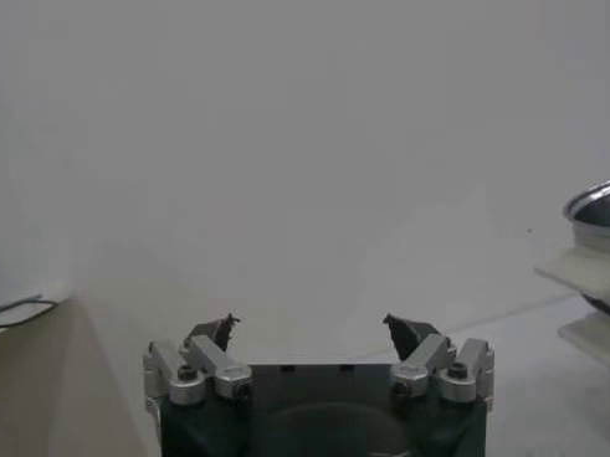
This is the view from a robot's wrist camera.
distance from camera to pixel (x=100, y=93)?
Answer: 0.61 m
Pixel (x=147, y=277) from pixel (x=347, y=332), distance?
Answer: 0.35 m
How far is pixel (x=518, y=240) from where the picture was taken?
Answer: 0.70 m
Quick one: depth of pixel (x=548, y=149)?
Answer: 0.68 m
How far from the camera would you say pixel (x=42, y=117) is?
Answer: 0.61 m
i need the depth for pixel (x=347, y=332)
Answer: 0.70 m
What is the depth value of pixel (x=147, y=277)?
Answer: 0.66 m
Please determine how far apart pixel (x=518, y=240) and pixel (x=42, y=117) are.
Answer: 0.79 m
